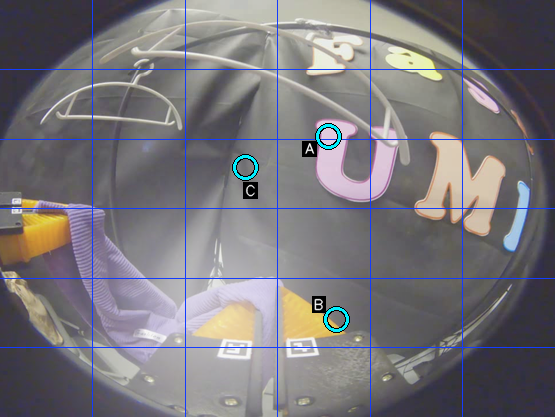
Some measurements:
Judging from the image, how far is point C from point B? 77 cm
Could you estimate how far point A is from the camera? 58 cm
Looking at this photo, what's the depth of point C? 74 cm
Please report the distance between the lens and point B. 55 cm
